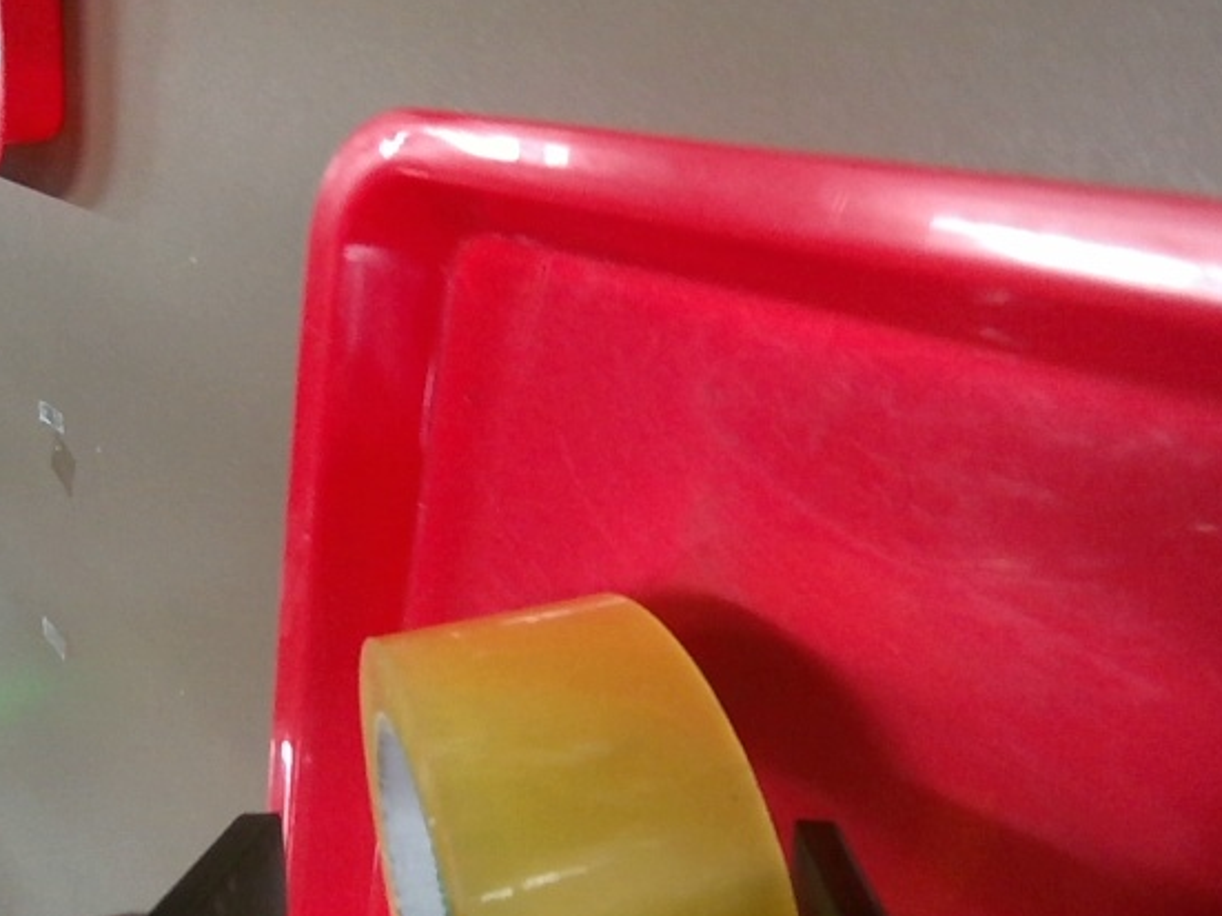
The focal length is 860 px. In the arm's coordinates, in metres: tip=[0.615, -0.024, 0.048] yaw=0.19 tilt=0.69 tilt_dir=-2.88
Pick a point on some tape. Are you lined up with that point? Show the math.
Tape: at (588, 877)
Where the gripper would land if lowered vertically: (690, 751)
Offset right in the image: about 0.029 m, after correcting for the viewing angle (in raw pixels, the point is left of the landing spot)
Offset up in the image: about 0.014 m, after correcting for the viewing angle (in raw pixels, the point is below the landing spot)
Image right, in the arm's axes = (cos(yaw), sin(yaw)) = (cos(0.19), sin(0.19)) = (0.982, 0.189)
Image up, in the arm's axes = (-sin(yaw), cos(yaw)) = (-0.189, 0.982)
Move = offset right * image right + offset up * image up = 0.029 * (0.982, 0.189) + 0.014 * (-0.189, 0.982) = (0.026, 0.019) m
New position = tip + move = (0.615, -0.024) + (0.026, 0.019) = (0.641, -0.005) m
Distance to move = sqrt(0.026^2 + 0.019^2) = 0.032 m
Lined up (within 0.02 m)? 0.032 >= 0.02, so no
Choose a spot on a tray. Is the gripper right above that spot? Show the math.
Tray: at (939, 446)
Where the gripper would land if lowered vertically: (690, 751)
Offset right in the image: about 0.054 m
Offset up in the image: about 0.073 m
Image right, in the arm's axes = (cos(yaw), sin(yaw)) = (cos(0.19), sin(0.19)) = (0.982, 0.189)
Image up, in the arm's axes = (-sin(yaw), cos(yaw)) = (-0.189, 0.982)
Move = offset right * image right + offset up * image up = 0.054 * (0.982, 0.189) + 0.073 * (-0.189, 0.982) = (0.039, 0.082) m
New position = tip + move = (0.615, -0.024) + (0.039, 0.082) = (0.654, 0.058) m
Distance to move = sqrt(0.039^2 + 0.082^2) = 0.091 m
Lined up (within 0.02 m)? 0.091 >= 0.02, so no
